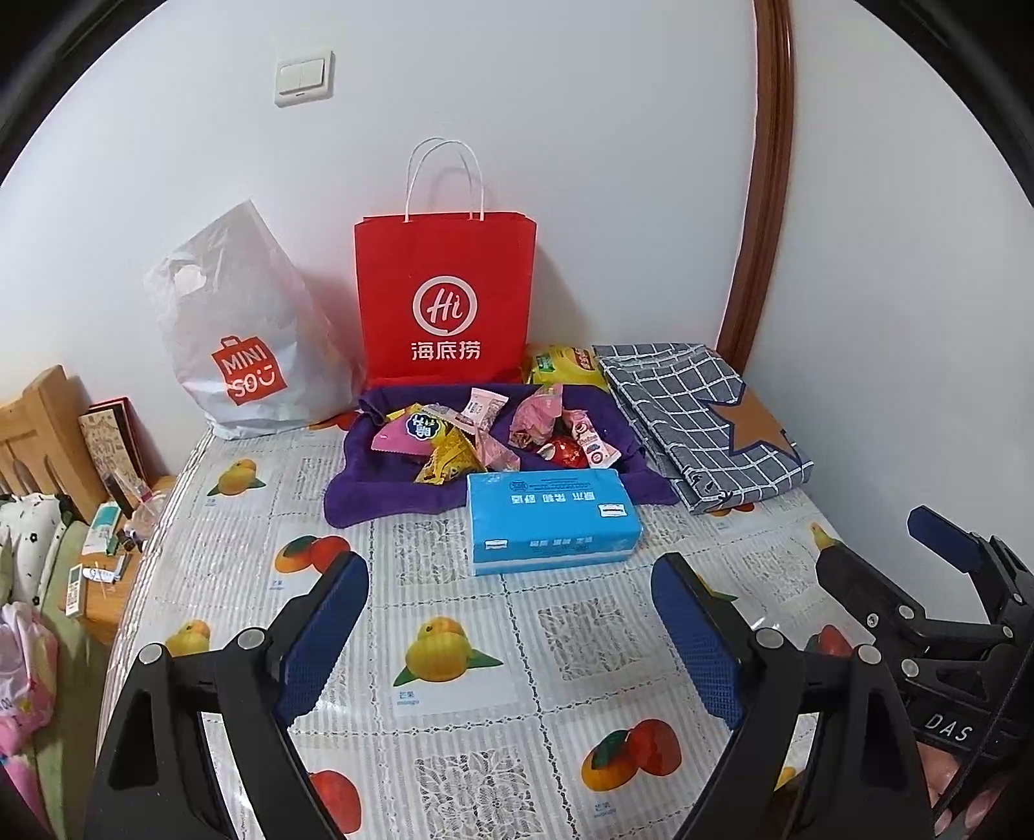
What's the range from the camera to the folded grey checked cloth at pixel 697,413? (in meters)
0.566

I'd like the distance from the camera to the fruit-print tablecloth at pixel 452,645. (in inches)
11.7

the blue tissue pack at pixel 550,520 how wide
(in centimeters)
9.5

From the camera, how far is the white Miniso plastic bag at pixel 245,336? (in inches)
15.5

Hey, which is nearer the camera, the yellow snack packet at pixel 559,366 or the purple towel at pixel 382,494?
purple towel

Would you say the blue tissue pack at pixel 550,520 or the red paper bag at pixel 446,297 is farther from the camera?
red paper bag

